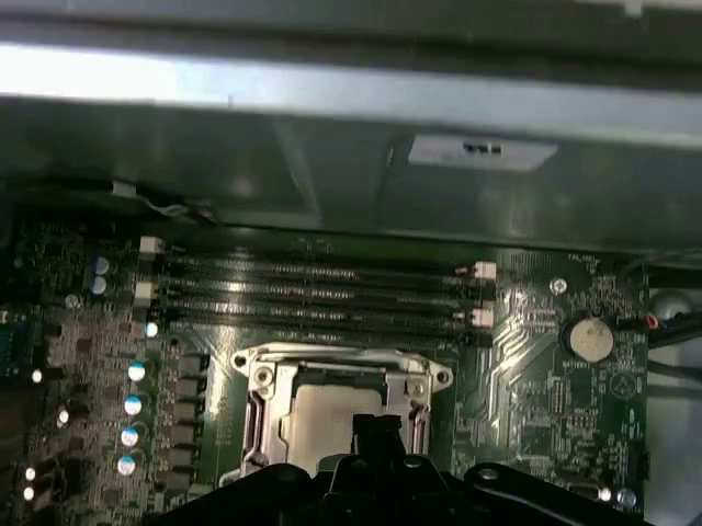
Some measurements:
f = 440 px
In terms of distance to the camera, which is greater: the surface at (38, 145) or the cpu at (330, 416)? Answer: the cpu at (330, 416)
Depth ordering question: the surface at (509, 269) in front of the surface at (372, 217) relative to the camera? Yes or no? Answer: no
How long would a straight line from the cpu at (330, 416) to the round coin battery at (591, 339) be in inches? A rough figure will do. Say it as you would aloud. Answer: five inches
Depth estimate for the round coin battery at (591, 339), please. Give it in inches. A rough figure will do. Say it as you would aloud. Answer: eight inches
The surface at (591, 323) — depth in inches? A rough figure will do. Say it as you would aloud. Answer: eight inches
Tell me the distance from the viewpoint to the surface at (417, 395). Give it in inches. A rough figure will do. Say it as you would aloud. Answer: eight inches
what is distance of the surface at (76, 368) to the camera
Give it in inches. A rough figure will do. Say it as you would aloud. Answer: eight inches
How much distance separates the camera from the surface at (653, 467) in inches? A rough figure will do. Say it as you would aloud. Answer: eight inches
